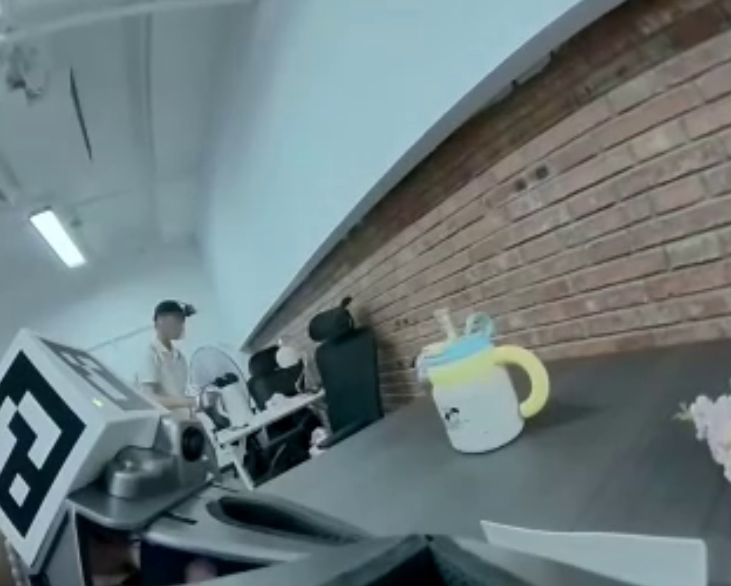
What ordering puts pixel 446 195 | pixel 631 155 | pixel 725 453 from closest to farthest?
pixel 725 453
pixel 631 155
pixel 446 195

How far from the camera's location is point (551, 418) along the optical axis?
45.1cm

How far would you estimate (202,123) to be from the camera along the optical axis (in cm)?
282.8

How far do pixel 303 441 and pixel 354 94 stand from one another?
1.60m

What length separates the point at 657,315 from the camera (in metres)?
0.62

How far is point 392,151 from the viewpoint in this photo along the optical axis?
41.99 inches

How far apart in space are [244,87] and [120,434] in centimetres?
224.7

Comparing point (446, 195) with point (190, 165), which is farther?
point (190, 165)

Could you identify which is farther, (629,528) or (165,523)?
(629,528)

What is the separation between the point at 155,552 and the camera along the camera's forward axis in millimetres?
101

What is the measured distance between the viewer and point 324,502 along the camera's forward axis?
19.45 inches

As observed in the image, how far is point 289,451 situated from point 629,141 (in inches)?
74.86

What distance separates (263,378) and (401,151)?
1.76 metres

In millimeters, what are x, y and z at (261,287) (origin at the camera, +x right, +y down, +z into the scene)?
(-771, -55, 2666)

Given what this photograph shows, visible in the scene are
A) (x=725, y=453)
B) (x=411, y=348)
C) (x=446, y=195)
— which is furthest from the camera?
(x=411, y=348)

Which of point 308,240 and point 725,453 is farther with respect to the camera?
point 308,240

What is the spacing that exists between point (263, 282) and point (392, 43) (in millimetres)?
1923

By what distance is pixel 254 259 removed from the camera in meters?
2.60

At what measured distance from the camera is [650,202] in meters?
0.60

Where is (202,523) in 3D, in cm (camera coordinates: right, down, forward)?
(-6.8, 8.7, 11.9)

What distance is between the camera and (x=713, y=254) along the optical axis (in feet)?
1.64

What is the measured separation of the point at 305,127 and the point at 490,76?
916 millimetres

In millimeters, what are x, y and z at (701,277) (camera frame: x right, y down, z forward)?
(655, -65, 526)
